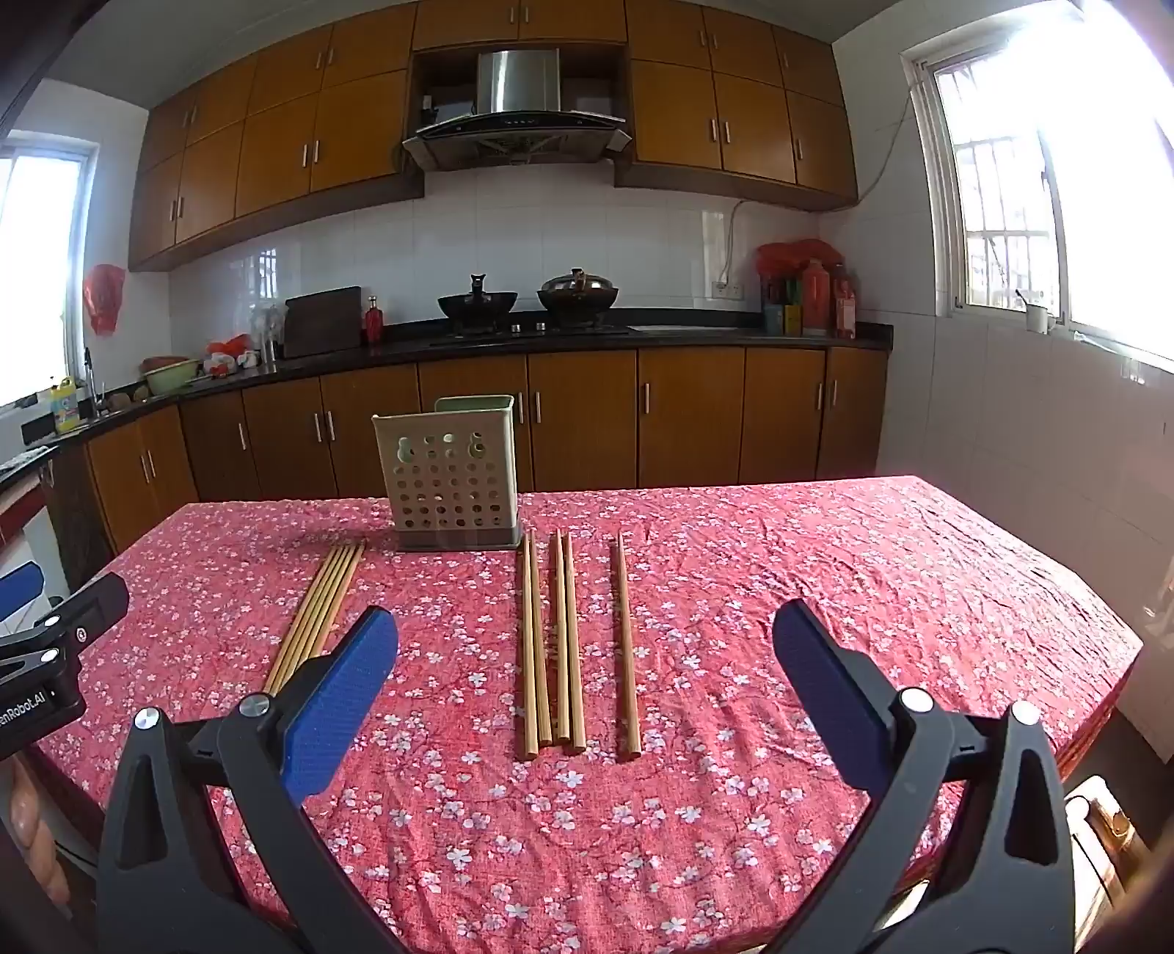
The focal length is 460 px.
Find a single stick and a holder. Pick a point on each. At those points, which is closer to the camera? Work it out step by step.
Single stick: at (626, 646), depth ≈ 30.5 cm
Holder: at (450, 481), depth ≈ 42.2 cm
Compare the depths: 30.5 < 42.2
Closer: single stick
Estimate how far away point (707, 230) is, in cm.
193.8
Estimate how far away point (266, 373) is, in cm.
139.9
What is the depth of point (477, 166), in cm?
169.7
